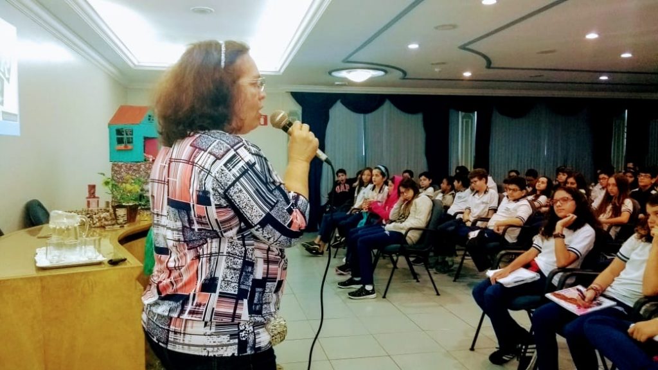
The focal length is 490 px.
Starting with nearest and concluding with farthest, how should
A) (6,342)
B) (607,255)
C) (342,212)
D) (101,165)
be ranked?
(6,342)
(607,255)
(101,165)
(342,212)

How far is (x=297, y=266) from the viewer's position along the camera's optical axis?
5504mm

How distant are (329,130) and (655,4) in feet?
17.4

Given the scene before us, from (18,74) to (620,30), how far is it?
211 inches

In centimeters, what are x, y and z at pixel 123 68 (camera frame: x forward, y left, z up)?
(653, 276, 156)

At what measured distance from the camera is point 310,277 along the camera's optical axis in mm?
4977

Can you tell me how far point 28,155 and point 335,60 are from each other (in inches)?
139

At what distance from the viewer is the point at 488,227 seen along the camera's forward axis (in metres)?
4.86

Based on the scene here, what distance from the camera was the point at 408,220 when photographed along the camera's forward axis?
4582mm

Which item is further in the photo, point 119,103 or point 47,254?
point 119,103

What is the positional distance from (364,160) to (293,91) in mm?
1732

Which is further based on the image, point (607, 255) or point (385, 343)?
point (607, 255)

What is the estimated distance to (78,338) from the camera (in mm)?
1937

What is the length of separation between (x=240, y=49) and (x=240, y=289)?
1.58 ft

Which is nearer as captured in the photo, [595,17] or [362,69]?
[595,17]

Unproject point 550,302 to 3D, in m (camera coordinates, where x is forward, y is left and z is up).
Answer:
(2.49, -1.13, -0.60)

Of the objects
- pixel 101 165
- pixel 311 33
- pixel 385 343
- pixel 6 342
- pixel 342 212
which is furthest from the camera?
pixel 342 212

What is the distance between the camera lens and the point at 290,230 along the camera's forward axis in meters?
0.93

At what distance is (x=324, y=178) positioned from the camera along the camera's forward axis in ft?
27.9

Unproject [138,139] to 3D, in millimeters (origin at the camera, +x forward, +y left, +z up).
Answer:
(3855, 1505, 363)

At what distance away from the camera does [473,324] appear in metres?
3.57

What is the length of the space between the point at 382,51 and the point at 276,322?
4839 mm

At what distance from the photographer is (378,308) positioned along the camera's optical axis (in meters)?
4.01
